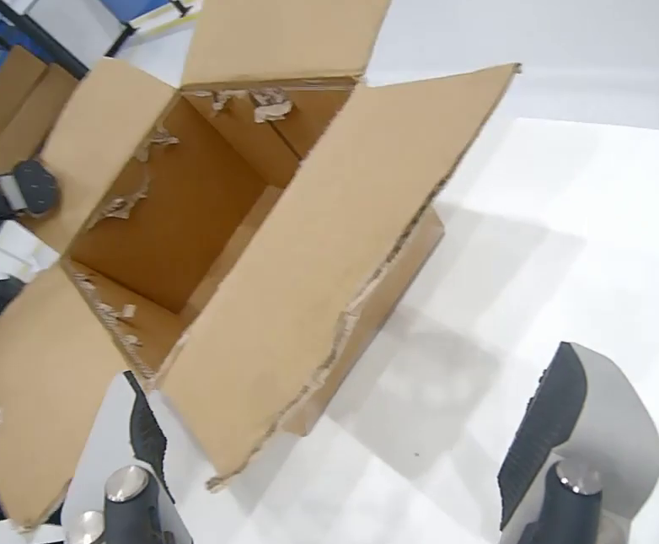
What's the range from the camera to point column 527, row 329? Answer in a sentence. The camera sees point column 527, row 329 at a depth of 28.8 cm.
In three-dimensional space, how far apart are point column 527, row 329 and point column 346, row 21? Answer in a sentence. Between point column 527, row 329 and point column 346, row 21, the distance is 25.2 cm.
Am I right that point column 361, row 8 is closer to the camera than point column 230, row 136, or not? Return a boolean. True
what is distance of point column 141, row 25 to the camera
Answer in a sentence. The distance between the lens and point column 141, row 25 is 405.2 cm.
